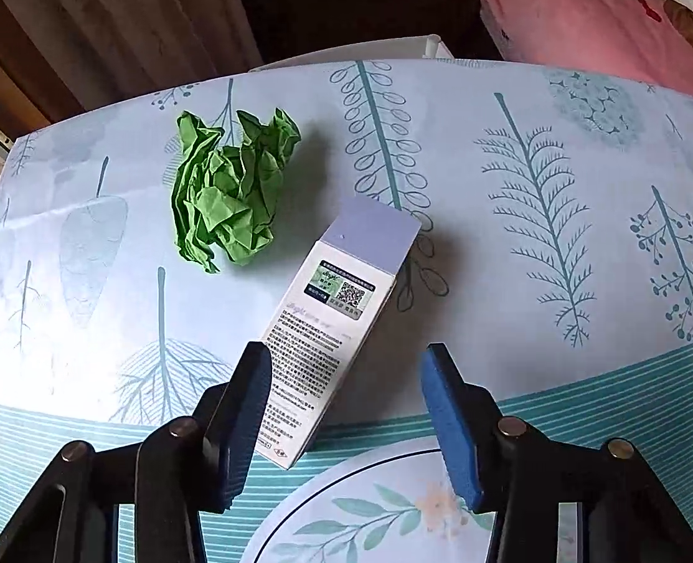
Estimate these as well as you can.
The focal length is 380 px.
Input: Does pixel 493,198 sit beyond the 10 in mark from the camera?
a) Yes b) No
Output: b) No
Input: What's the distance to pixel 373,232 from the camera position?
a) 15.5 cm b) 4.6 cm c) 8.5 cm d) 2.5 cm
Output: a) 15.5 cm
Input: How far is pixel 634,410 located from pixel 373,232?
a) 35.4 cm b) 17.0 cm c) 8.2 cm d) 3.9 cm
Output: b) 17.0 cm
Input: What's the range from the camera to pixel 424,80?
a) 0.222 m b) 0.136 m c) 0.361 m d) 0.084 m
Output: a) 0.222 m
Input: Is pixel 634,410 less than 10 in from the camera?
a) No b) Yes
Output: b) Yes
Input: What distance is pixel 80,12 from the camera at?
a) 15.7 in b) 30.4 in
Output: a) 15.7 in
